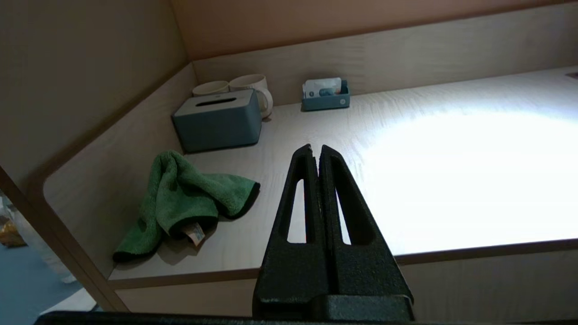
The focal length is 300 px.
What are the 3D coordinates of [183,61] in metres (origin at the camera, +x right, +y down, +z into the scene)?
(-0.260, -0.249, 0.722)

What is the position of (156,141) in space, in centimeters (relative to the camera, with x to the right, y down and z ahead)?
(-23.9, -3.8, 52.7)

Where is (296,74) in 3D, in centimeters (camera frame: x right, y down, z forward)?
(2.0, -22.5, 75.8)

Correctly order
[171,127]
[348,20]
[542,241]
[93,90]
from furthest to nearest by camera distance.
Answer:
[348,20] > [171,127] > [93,90] > [542,241]

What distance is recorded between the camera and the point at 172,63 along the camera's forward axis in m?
0.660

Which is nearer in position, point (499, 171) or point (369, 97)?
point (499, 171)

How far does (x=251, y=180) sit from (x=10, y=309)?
64.4cm

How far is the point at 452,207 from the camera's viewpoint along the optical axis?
1.283ft

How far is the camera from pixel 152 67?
1.883ft

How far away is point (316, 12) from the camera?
2.277ft

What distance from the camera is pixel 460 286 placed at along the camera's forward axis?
363 millimetres

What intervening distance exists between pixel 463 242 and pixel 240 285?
0.273 m

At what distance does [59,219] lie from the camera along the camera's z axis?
310 mm

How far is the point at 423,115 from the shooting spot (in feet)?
2.075

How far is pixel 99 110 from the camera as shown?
415 millimetres

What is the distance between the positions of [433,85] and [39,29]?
0.794 metres

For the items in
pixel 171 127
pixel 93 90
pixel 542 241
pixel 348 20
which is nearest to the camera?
pixel 542 241

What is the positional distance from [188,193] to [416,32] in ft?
2.088

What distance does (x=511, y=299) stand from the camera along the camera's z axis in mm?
378

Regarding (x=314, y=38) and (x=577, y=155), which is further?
(x=314, y=38)

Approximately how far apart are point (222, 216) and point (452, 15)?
27.54 inches

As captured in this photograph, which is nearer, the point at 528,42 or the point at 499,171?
the point at 499,171

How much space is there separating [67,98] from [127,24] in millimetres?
215
